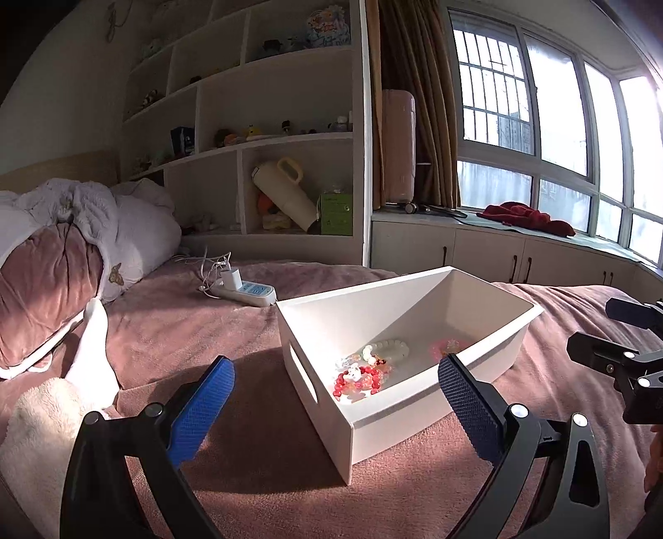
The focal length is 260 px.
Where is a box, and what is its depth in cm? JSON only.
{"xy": [335, 205], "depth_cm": 69.2}
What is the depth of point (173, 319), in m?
0.43
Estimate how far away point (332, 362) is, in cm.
33.5
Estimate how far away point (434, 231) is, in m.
0.98
